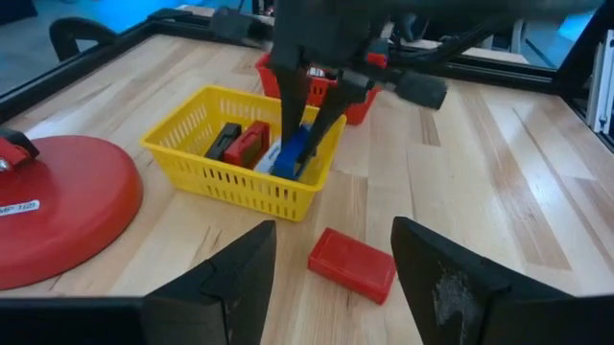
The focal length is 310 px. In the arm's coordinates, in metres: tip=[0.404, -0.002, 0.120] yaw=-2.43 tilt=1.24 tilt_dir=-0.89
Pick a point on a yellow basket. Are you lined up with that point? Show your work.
Yellow basket: pixel (206, 171)
Where the gripper would land if lowered vertically: below the image
Offset right in the image ≈ -0.085 m
Offset up in the image ≈ 0.119 m
Image right, in the arm's axes = (cos(yaw), sin(yaw)) = (cos(-2.43), sin(-2.43)) = (-0.757, -0.653)
Image up, in the arm's axes = (-sin(yaw), cos(yaw)) = (0.653, -0.757)
Move = offset right * image right + offset up * image up = -0.085 * (-0.757, -0.653) + 0.119 * (0.653, -0.757) = (0.142, -0.035) m
New position = tip + move = (0.404, -0.002) + (0.142, -0.035) = (0.546, -0.037) m
Distance to move = sqrt(0.142^2 + (-0.035)^2) = 0.146 m
Lined up (within 0.02 m)? 0.146 >= 0.02, so no
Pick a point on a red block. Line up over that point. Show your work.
Red block: pixel (352, 264)
Where the gripper would land if lowered vertically: below the image
Offset right in the image ≈ 0.031 m
Offset up in the image ≈ 0.064 m
Image right, in the arm's axes = (cos(yaw), sin(yaw)) = (cos(-2.43), sin(-2.43)) = (-0.757, -0.653)
Image up, in the arm's axes = (-sin(yaw), cos(yaw)) = (0.653, -0.757)
Move = offset right * image right + offset up * image up = 0.031 * (-0.757, -0.653) + 0.064 * (0.653, -0.757) = (0.018, -0.069) m
New position = tip + move = (0.404, -0.002) + (0.018, -0.069) = (0.422, -0.071) m
Distance to move = sqrt(0.018^2 + (-0.069)^2) = 0.071 m
Lined up already (within 0.02 m)? 0.071 >= 0.02, so no
